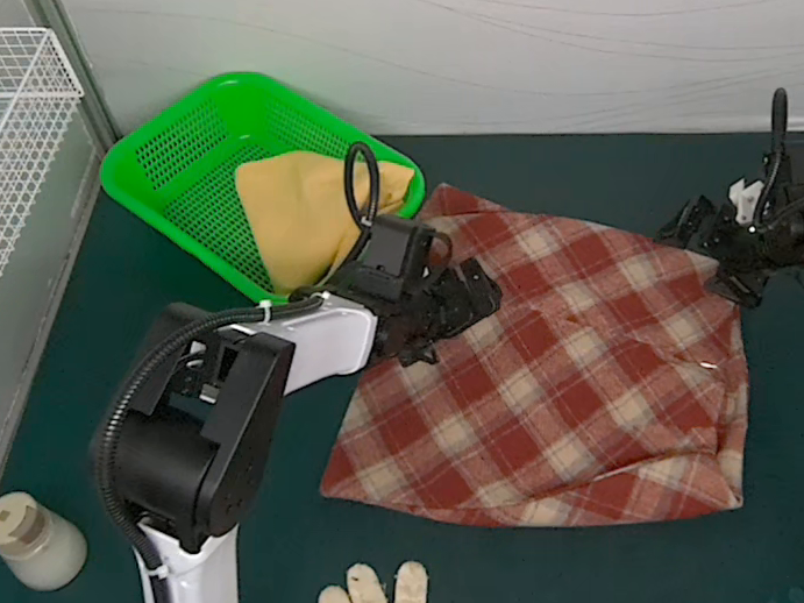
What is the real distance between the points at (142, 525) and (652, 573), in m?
0.530
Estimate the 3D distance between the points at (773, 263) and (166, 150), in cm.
78.3
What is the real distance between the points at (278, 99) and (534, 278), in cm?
44.0
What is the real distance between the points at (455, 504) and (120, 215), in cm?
53.7
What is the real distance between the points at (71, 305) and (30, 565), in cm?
35.5
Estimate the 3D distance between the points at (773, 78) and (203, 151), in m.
0.809
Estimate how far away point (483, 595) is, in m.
0.835
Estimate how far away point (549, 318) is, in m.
1.017
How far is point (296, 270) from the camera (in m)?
1.012
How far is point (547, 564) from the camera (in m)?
0.848
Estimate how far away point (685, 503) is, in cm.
85.6
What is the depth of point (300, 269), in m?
1.012
